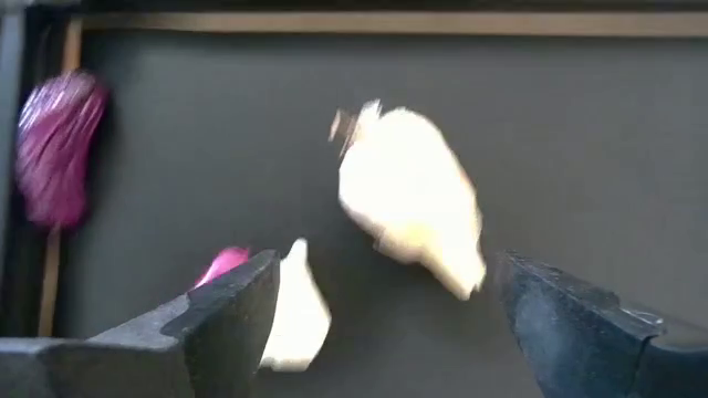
Query: camera to the pale garlic bulb at pixel (412, 199) distance pls
Result: Looks like 4.5 in.
Query: camera to the point at (507, 336) distance pls
Result: Looks like 5.3 in.
Query: camera to the point at (226, 346) distance pls
Result: Looks like 2.7 in.
Query: camera to the point at (507, 289) distance pls
Result: Looks like 3.5 in.
Query: camera to the point at (178, 346) distance pls
Result: Looks like 2.2 in.
Query: camera to the point at (50, 287) distance pls
Result: Looks like 5.2 in.
Query: Check whether the distance from the camera to the point at (22, 122) is below 2 in.
Result: no
Query: For this image, determine the depth of the point at (99, 315).
Result: Roughly 5.2 in.
